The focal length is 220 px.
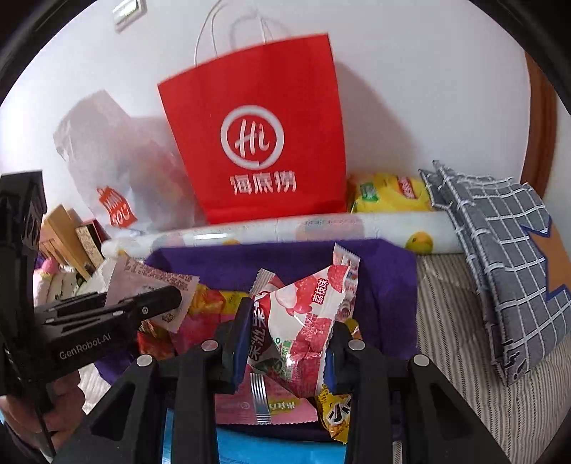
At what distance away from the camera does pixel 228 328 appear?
9.1 centimetres

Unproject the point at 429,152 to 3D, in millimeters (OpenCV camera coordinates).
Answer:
(265, -172, 301)

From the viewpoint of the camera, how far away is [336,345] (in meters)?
0.08

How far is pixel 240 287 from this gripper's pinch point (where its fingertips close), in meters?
0.15

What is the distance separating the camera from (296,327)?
9.3cm

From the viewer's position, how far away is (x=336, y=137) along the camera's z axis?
22.5cm

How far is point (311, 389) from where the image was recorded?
0.09m

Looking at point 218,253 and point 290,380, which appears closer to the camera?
point 290,380

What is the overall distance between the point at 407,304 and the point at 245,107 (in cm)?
27.9

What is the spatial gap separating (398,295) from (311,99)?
224mm

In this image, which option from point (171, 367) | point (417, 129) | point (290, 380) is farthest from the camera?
point (417, 129)

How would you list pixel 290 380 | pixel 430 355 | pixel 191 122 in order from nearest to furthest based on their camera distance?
pixel 290 380 < pixel 430 355 < pixel 191 122

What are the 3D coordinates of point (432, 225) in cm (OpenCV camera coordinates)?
(19.5, -2.9, 23.5)

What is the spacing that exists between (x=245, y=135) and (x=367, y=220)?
185 mm

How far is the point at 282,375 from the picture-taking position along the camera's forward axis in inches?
3.55

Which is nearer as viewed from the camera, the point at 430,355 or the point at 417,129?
the point at 430,355

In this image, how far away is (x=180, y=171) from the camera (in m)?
0.35

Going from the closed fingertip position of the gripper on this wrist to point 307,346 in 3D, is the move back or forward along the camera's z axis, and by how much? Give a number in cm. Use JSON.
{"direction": "back", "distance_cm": 4.2}

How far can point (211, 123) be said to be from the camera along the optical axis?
0.24 m

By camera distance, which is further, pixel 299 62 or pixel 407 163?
pixel 407 163

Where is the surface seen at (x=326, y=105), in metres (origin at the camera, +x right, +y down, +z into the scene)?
(0.048, -0.155, 0.199)

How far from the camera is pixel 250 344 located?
100 mm

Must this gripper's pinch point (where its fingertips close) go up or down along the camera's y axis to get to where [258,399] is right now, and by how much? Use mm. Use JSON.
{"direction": "down", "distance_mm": 65}

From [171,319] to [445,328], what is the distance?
0.874ft

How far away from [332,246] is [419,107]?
0.936ft

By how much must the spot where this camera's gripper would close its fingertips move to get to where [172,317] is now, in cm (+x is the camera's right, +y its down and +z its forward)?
(-8.9, 2.0, 2.6)

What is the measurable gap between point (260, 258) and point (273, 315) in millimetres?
182
